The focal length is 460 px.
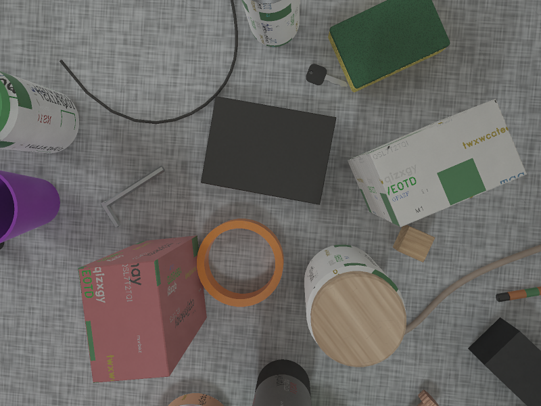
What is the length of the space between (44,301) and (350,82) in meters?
0.420

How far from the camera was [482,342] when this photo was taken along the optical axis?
496 mm

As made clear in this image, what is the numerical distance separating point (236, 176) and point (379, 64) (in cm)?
18.5

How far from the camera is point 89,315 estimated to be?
14.51 inches

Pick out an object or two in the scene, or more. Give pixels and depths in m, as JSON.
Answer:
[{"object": "box", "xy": [268, 150], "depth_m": 0.487}, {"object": "jar", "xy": [353, 306], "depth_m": 0.368}, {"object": "sponge", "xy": [387, 40], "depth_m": 0.467}]

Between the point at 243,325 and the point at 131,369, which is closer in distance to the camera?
the point at 131,369

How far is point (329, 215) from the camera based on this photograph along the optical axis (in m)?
0.509

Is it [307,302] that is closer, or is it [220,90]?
[307,302]

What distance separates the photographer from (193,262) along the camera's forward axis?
0.488 m

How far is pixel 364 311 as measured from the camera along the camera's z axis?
1.207 ft

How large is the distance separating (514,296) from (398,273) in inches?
4.82

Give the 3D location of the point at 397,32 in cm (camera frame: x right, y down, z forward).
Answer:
(12.7, -17.1, 46.6)

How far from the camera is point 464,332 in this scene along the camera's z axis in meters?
0.508

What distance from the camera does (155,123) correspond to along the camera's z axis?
51.1 cm

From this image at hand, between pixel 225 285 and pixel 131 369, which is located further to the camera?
pixel 225 285

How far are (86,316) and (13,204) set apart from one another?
226mm

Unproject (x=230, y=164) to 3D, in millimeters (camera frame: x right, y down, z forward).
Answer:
(-42, -41, 490)

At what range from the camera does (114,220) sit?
516 millimetres
